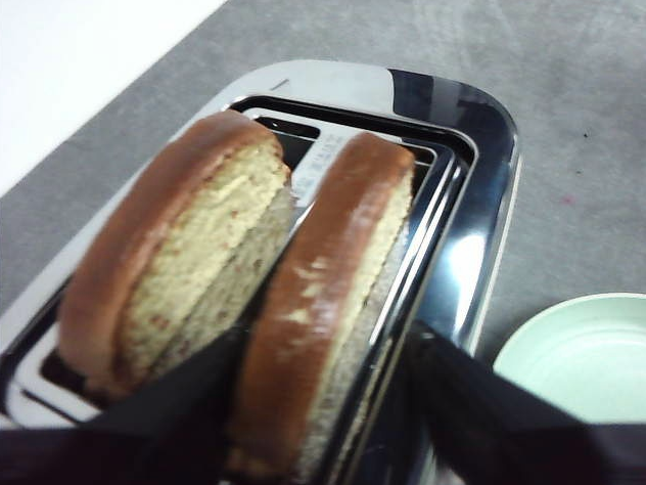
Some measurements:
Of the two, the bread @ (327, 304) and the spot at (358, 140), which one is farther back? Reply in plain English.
Out of the bread @ (327, 304) and the spot at (358, 140), the one further from the camera is the spot at (358, 140).
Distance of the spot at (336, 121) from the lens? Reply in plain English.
The spot at (336, 121) sits 22.3 cm from the camera.
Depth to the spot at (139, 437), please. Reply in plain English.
The range from the camera to the spot at (139, 437) is 7.6 cm.
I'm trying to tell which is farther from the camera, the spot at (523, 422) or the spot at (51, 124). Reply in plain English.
Out of the spot at (523, 422) and the spot at (51, 124), the one further from the camera is the spot at (51, 124).
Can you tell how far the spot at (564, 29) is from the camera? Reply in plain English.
The estimated depth of the spot at (564, 29) from the camera is 56.0 cm.
